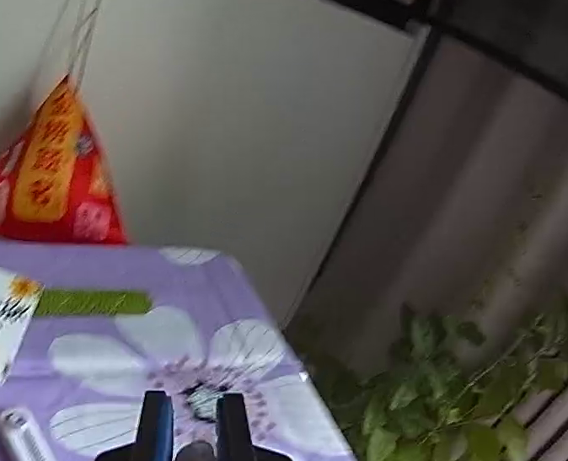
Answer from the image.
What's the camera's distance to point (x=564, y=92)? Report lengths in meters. The depth is 0.619 meters.
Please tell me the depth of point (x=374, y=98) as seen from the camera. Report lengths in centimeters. Its depth is about 85.6 centimeters.
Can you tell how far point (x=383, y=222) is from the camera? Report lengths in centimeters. Close to 98.5 centimeters.
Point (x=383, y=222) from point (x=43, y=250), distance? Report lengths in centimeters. ~66.9 centimeters
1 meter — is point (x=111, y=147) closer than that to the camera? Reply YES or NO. YES.
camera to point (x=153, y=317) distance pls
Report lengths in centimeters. Estimated at 46.2 centimeters.
